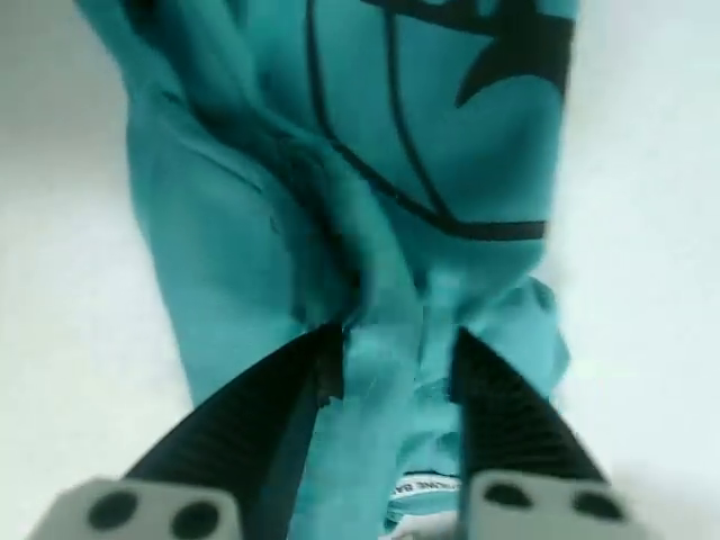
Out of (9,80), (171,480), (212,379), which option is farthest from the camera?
(212,379)

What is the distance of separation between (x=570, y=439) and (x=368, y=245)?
0.067m

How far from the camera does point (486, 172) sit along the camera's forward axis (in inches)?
5.12

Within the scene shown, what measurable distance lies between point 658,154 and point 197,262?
5.19 inches

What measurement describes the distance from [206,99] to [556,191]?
0.098 m

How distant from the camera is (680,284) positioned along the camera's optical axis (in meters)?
0.162

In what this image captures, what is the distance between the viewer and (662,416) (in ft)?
0.602

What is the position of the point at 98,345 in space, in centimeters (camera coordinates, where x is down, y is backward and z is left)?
(2.2, -15.1, 8.1)

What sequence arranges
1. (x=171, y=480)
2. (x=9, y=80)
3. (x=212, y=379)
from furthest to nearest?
(x=212, y=379) > (x=9, y=80) > (x=171, y=480)

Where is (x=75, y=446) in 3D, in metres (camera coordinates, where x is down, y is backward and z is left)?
(0.057, -0.165, 0.095)

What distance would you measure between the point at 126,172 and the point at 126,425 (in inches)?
3.26

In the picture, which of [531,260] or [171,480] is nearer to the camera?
[171,480]

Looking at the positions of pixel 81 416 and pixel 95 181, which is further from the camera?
pixel 81 416

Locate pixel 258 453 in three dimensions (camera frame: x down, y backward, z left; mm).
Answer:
(32, -89, 19)

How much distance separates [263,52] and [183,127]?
26 mm

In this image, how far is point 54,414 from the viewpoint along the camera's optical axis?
0.522 ft

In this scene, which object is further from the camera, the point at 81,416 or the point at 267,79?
the point at 81,416

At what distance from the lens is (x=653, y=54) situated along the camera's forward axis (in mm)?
133

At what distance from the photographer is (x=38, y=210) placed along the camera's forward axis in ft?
0.441

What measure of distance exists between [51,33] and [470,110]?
10.1 cm

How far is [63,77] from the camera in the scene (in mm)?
122

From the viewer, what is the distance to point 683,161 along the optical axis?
146mm

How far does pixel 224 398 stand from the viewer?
0.102 m
